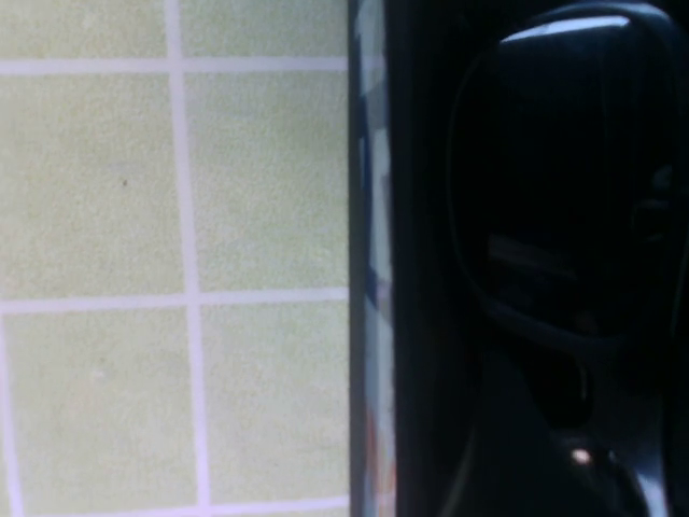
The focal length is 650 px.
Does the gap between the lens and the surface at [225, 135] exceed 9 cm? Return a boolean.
true
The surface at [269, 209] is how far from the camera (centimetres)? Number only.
13.5
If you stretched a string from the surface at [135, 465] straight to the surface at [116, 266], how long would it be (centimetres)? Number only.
4.4
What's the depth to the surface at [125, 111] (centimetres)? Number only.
12.9
